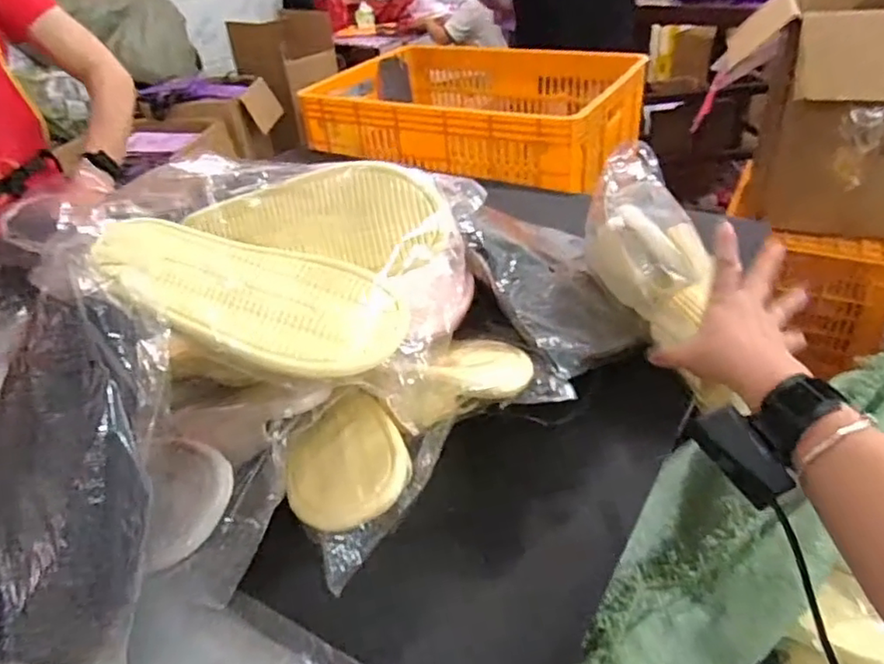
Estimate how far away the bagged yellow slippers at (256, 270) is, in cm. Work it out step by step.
Edges: (102, 273), (435, 184)
True size ≈ 29.4 cm
Size in the image = √((435 - 102)² + (273 - 184)²) = 345 px
Focal length ≈ 610 px
Distance from the camera = focal length × true size / size in the image = 610 × 29.4 / 345 = 52.0 cm
